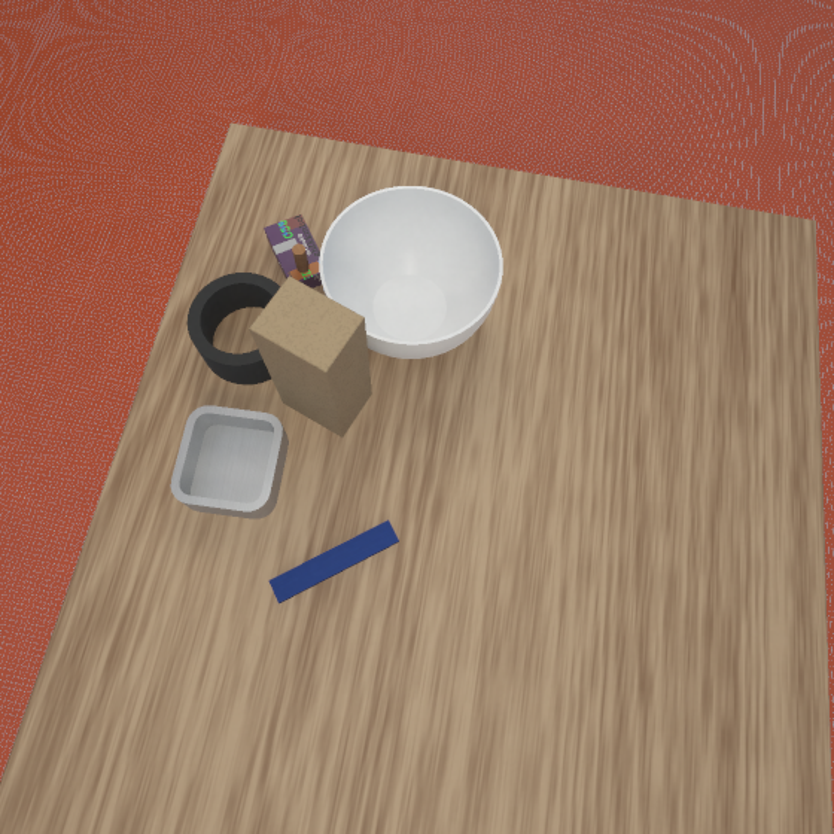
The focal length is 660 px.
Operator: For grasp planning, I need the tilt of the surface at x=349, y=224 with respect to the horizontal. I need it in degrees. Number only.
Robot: 85
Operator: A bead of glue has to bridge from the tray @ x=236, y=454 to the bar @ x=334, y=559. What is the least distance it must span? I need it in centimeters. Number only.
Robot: 5.6
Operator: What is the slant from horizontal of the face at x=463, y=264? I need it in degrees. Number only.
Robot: 53
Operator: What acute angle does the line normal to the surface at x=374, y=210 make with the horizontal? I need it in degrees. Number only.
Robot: 6
